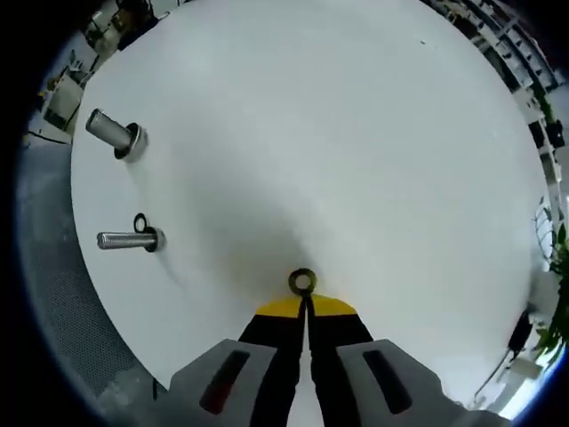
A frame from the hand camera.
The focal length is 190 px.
Estimate the camera's range to the spot at [396, 223]. Round it. about 5 in
Estimate the camera's range to the spot at [212, 281]. Round it. about 5 in
Estimate the camera's range to the spot at [195, 187]. Round it. about 5 in
Estimate the camera's range to the spot at [324, 157]. Round it. about 5 in
Estimate the camera's range to the spot at [458, 177]. Round it. about 6 in
Estimate the camera's range to the spot at [425, 121]. Round it. about 6 in
Estimate the camera's range to the spot at [238, 307]. Round it. about 5 in
how far the spot at [324, 157] from the spot at [212, 281]
Round it. about 5 in
